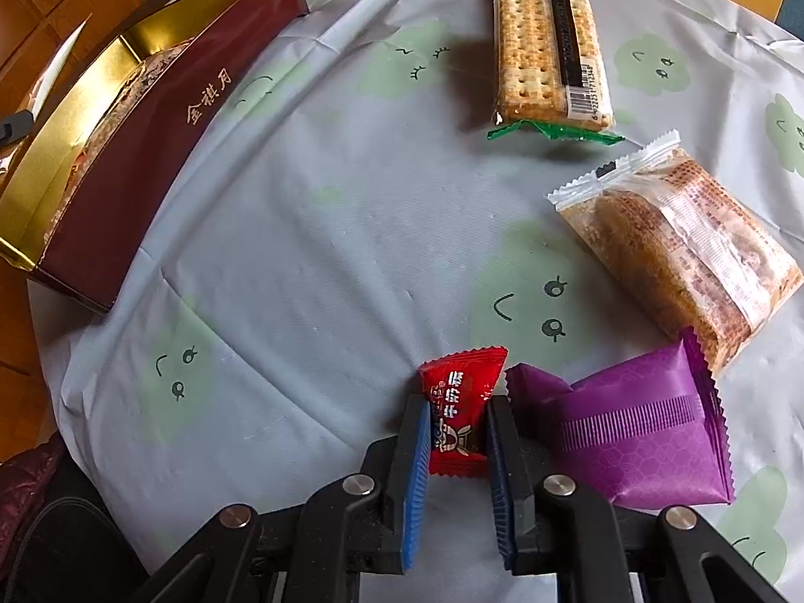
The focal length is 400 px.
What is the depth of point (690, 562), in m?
0.052
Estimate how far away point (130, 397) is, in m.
0.135
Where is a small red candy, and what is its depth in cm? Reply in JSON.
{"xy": [459, 405], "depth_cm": 11.5}
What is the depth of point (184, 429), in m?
0.128
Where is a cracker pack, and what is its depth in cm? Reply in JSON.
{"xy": [548, 52], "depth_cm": 15.2}
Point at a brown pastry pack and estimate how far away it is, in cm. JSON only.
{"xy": [681, 240], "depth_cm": 11.8}
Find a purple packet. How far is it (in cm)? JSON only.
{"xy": [636, 432], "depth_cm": 9.1}
